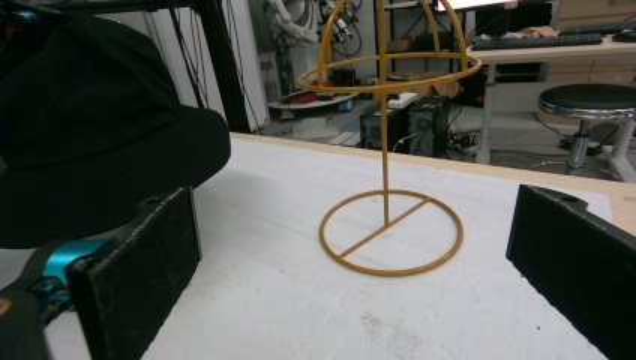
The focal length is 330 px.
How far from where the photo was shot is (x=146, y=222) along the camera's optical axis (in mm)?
68

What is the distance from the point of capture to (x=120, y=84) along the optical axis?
0.290 metres

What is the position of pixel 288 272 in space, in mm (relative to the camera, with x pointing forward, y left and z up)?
(329, 28, -92)

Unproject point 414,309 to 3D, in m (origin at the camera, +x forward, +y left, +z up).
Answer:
(0.267, -0.080, -0.106)

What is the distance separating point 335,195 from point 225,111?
137.3cm

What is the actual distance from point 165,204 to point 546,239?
88mm

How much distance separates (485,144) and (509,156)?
176 millimetres

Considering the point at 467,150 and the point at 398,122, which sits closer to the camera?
the point at 398,122

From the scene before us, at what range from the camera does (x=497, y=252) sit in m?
0.310

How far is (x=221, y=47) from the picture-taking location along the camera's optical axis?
1473 millimetres

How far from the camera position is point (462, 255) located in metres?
0.314

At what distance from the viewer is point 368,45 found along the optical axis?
131.12 inches

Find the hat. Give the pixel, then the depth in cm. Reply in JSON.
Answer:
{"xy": [90, 128], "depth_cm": 27.2}

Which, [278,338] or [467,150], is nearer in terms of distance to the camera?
[278,338]

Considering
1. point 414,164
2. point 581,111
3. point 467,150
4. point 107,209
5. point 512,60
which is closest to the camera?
point 107,209

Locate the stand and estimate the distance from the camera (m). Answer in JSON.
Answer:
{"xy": [384, 150], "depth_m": 0.331}

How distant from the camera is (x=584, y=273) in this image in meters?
0.066

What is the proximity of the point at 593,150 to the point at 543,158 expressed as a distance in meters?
0.210

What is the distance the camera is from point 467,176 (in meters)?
0.446
